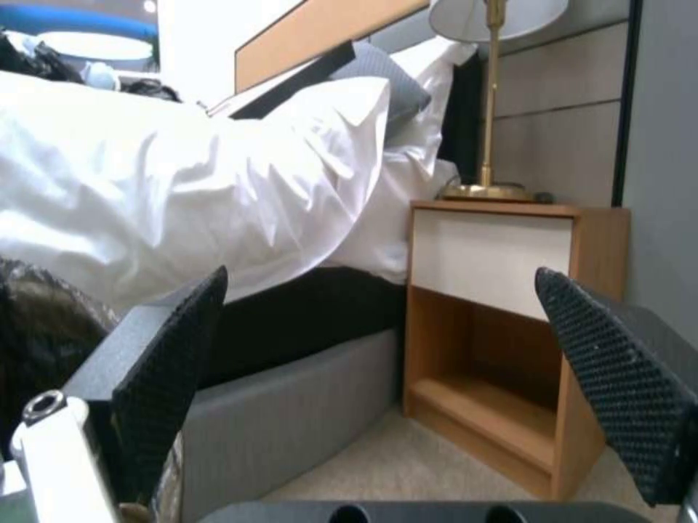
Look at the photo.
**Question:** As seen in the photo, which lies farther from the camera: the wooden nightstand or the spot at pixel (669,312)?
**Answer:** The wooden nightstand.

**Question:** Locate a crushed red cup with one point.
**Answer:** I don't see the crushed red cup anywhere in the frame.

